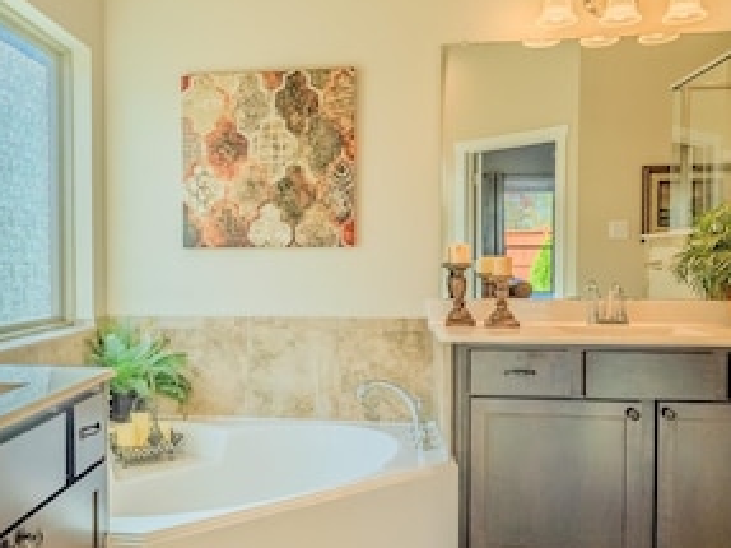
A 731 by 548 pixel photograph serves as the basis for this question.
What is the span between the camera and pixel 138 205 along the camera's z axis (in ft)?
10.5

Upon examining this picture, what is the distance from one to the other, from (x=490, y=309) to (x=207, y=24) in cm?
174

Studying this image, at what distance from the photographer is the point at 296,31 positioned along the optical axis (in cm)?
317

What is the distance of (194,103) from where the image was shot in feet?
10.4

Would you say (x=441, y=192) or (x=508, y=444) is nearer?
(x=508, y=444)

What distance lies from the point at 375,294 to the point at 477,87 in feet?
3.19

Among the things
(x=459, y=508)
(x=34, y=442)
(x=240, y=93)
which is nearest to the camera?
(x=34, y=442)

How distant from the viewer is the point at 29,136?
285 cm

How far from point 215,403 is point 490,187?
4.96 ft

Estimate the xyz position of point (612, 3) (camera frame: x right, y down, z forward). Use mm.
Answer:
(947, -1069, 3085)

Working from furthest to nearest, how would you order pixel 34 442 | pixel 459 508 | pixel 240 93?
1. pixel 240 93
2. pixel 459 508
3. pixel 34 442

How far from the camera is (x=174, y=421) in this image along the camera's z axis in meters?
3.00

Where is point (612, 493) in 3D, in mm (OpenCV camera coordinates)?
(811, 744, 2621)

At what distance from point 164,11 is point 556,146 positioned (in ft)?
5.88

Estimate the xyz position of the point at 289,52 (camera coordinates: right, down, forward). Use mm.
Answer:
(-352, -968, 3176)

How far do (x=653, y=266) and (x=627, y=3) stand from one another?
1048mm

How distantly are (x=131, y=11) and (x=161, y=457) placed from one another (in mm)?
1969

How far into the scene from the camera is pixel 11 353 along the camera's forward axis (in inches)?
93.1

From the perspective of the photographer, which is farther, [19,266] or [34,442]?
[19,266]

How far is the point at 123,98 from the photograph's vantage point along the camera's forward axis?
3.20 metres

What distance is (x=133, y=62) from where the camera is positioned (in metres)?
3.19

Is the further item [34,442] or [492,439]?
[492,439]

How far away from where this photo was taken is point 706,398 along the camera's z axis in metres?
2.64
